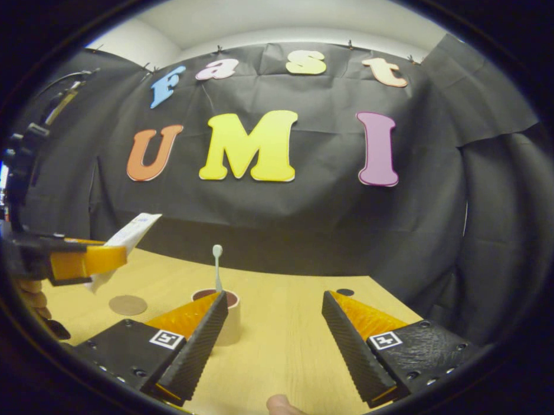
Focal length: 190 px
Which one's further back, the spot at [274, 319] or the spot at [169, 190]?
Answer:
the spot at [169, 190]
Distance of the spot at [347, 118] relative to the spot at [253, 298]? Round it. Write numbers in words.
Answer:
seventy-five centimetres
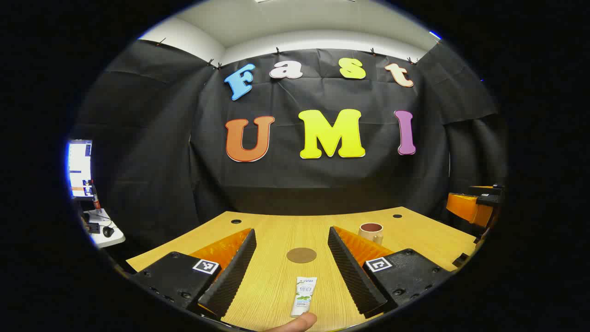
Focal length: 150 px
Distance of the spot at [317, 160] relative to the spot at [291, 129]? Round it. Write numbers in words.
Answer:
twenty-three centimetres
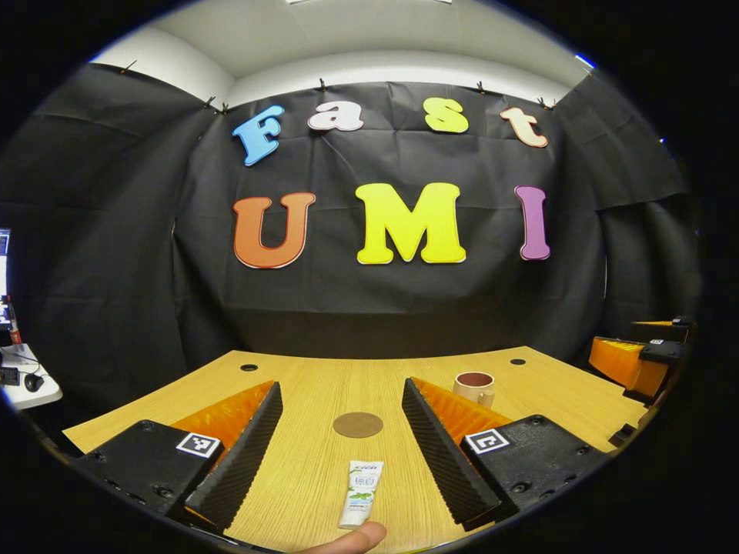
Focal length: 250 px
Distance of the spot at [417, 255] relative to the round brown coaster at [358, 425]? Round it. Write numbers in words.
Answer:
fifty-five centimetres
